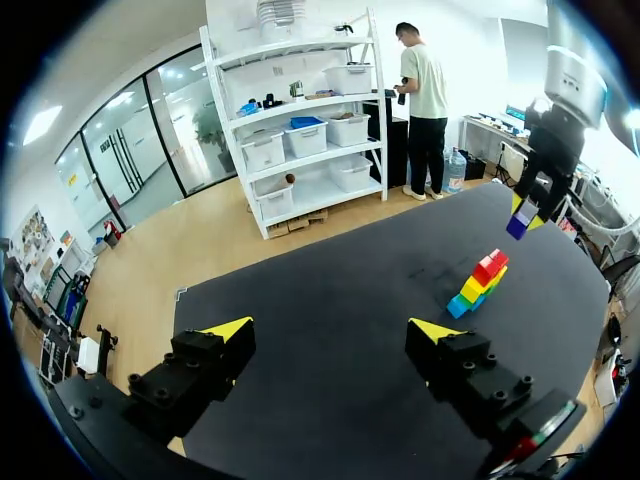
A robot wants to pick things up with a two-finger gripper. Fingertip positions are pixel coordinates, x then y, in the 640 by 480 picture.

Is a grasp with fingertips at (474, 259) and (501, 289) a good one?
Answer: Yes

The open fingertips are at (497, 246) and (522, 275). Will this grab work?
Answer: No

